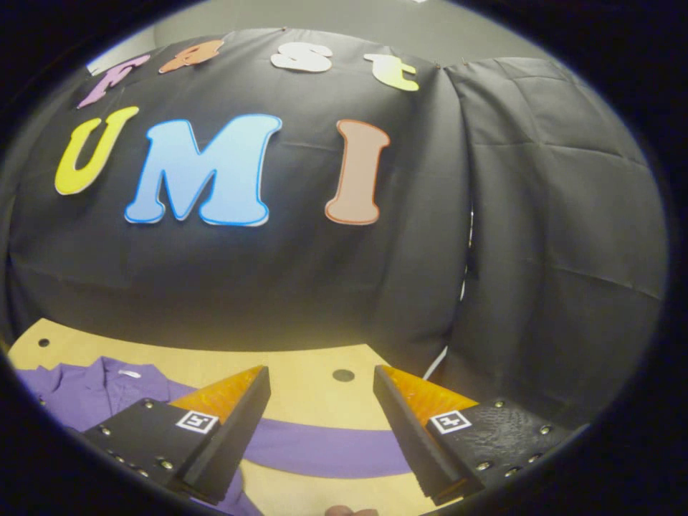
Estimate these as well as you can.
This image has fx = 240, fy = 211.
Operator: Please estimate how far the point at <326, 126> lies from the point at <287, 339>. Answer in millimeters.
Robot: 613 mm
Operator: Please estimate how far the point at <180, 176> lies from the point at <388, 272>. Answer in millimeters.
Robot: 585 mm
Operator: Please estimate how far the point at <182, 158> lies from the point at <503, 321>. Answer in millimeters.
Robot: 911 mm
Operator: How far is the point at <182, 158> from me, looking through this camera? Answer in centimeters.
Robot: 37.1 cm
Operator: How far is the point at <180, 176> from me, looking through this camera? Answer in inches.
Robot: 14.8 in
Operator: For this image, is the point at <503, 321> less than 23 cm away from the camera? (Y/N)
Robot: N
